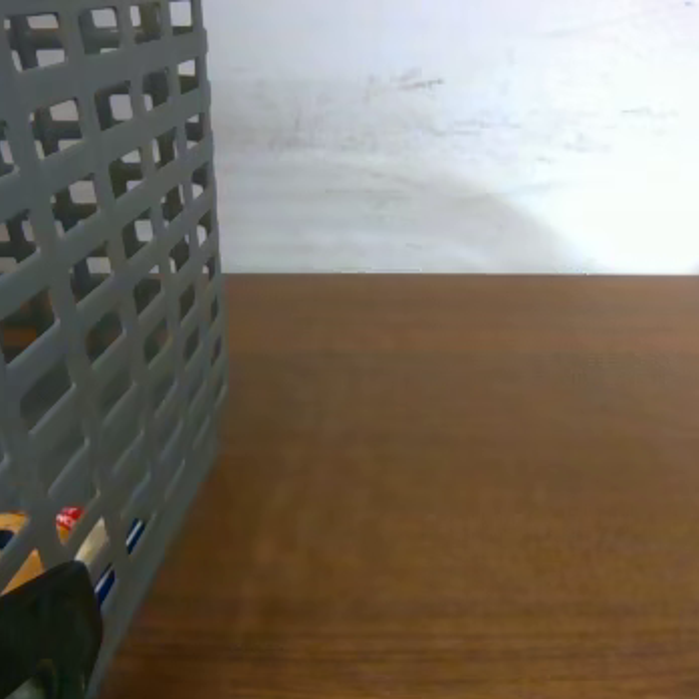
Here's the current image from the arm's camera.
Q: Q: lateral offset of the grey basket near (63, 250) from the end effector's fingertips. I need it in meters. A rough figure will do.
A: Something like 0.10m to the left.
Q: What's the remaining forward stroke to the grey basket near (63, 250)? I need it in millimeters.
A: Around 113mm forward.
